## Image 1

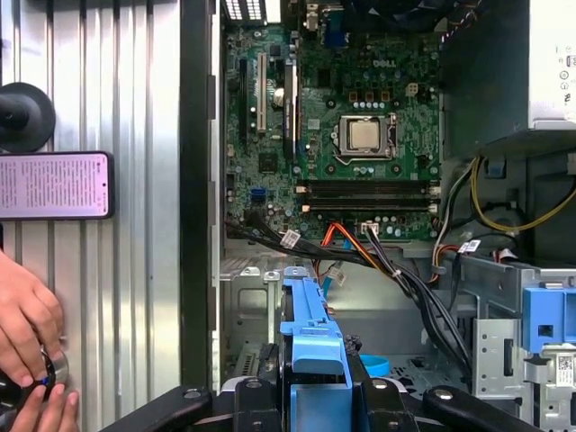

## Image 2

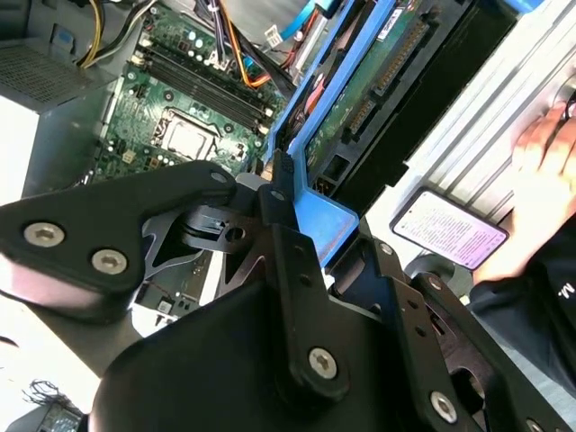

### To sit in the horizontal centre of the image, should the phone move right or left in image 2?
Left.

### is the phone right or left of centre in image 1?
Left.

